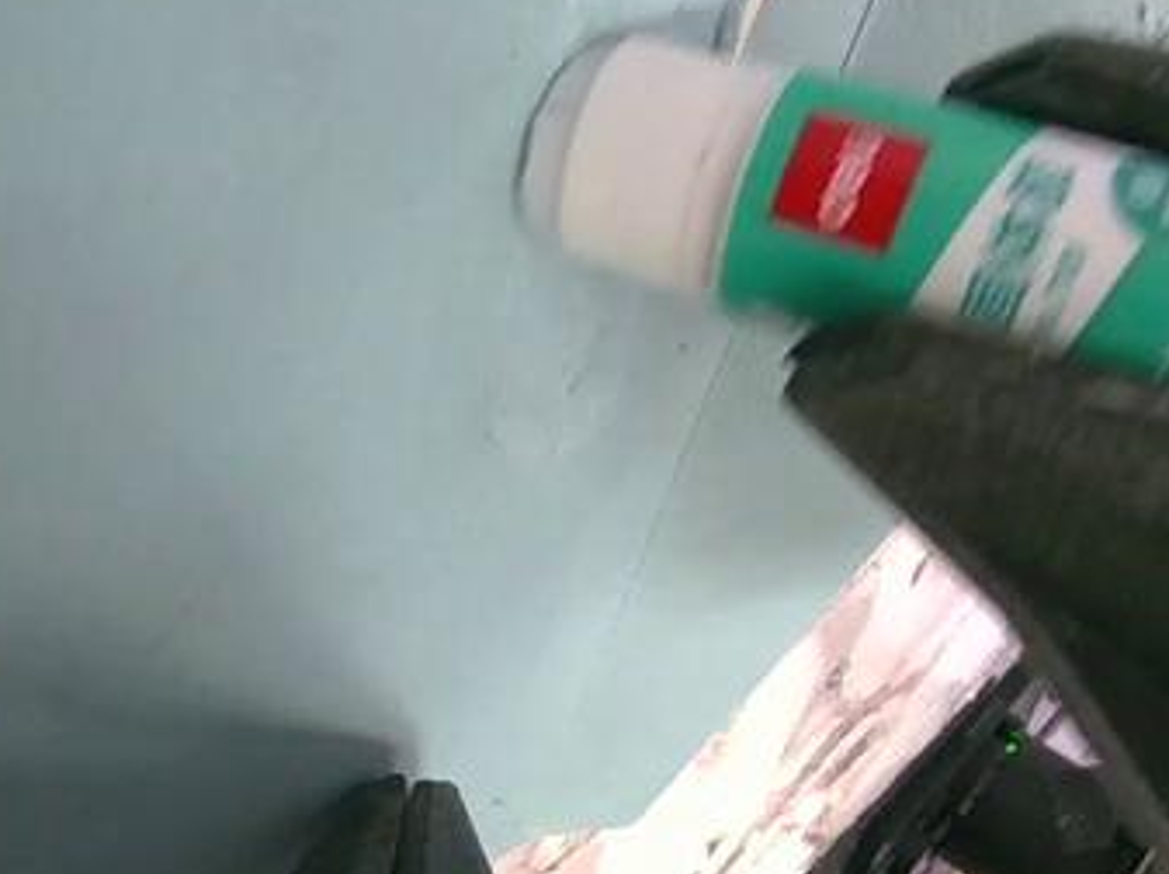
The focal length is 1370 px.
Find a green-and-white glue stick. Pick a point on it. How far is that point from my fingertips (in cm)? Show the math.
Where the fingertips would meet: at (401, 810), depth ≈ 14.9 cm
Green-and-white glue stick: at (809, 195), depth ≈ 9.6 cm
Ahead = object depth − fingertip depth = 9.6 − 14.9 = -5.3 cm
Right of the fingertips ≈ 3.1 cm
Down from the fingertips ≈ -5.0 cm
Distance = √(ahead² + right² + down²) = √((-5.3)² + 3.1² + (-5.0)²) = 7.9 cm
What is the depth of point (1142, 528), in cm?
9.1
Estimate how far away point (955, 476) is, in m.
0.10
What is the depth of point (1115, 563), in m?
0.10
